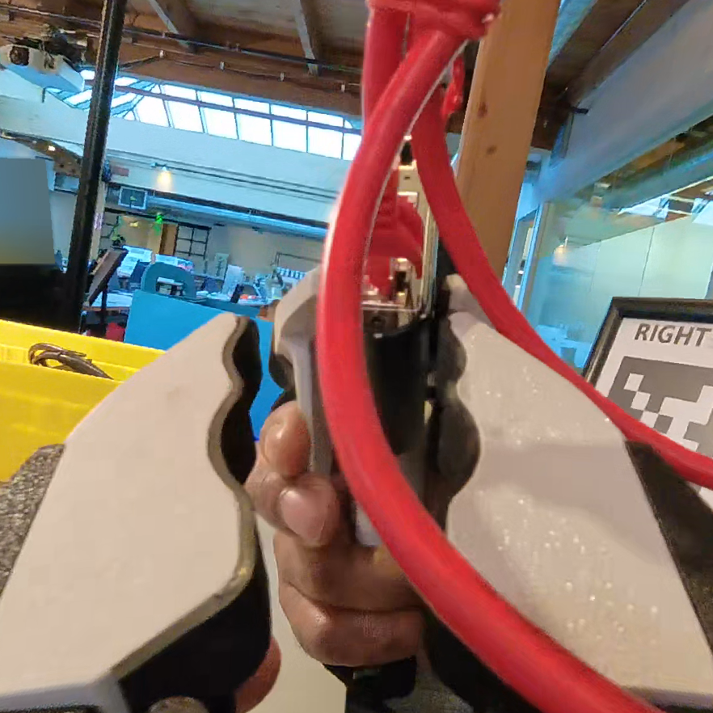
the point at (680,174) depth from viewpoint	401.8 cm
the point at (153,674) vs the point at (377,263) nearer	The point at (153,674)
depth reading for the point at (636,199)	450.5 cm
